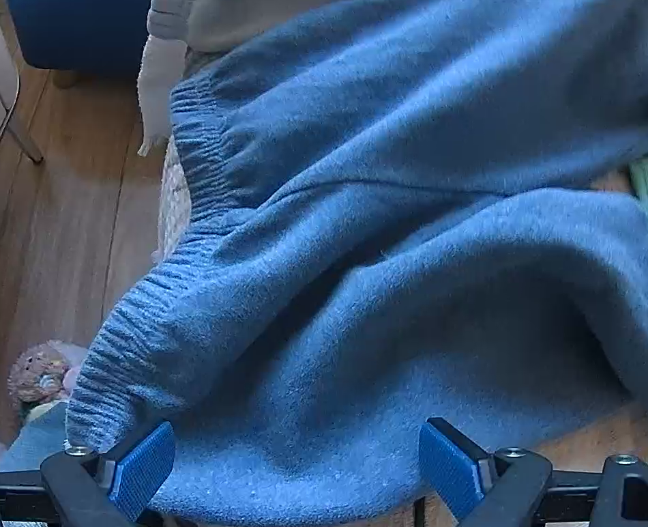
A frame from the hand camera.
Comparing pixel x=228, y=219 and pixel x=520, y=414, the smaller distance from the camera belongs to pixel x=520, y=414.
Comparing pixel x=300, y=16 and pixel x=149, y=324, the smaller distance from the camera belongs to pixel x=149, y=324.
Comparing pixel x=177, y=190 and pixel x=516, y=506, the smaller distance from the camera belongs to pixel x=516, y=506.
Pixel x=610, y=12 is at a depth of 9.0 inches.
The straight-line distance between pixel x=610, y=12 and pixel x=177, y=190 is 10.4 inches.
